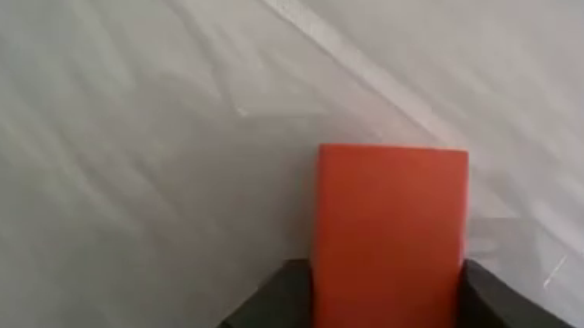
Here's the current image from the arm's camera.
Question: How far does pixel column 84, row 243 sit from the orange block at column 387, row 293 in centimeters?
Answer: about 6.4 centimetres

Question: is pixel column 536, row 198 further away than 5 centimetres from cam
Answer: yes

Question: Of pixel column 531, row 316 and pixel column 491, row 89, which lies nearer to the camera?
Answer: pixel column 531, row 316

Question: Quick one: depth of the orange block at column 387, row 293 in centimeters?
Answer: about 9.1 centimetres

Question: Please determine how far apart pixel column 266, row 73 and pixel column 531, row 316 are. Measure in centimeters.
Answer: about 6.9 centimetres

Question: Estimate the distance from the camera to pixel column 266, row 73. Measure in centimeters.
Answer: about 10.9 centimetres

Question: In this picture, how far from the camera is pixel column 84, row 243 in centimeters?
Answer: about 10.9 centimetres

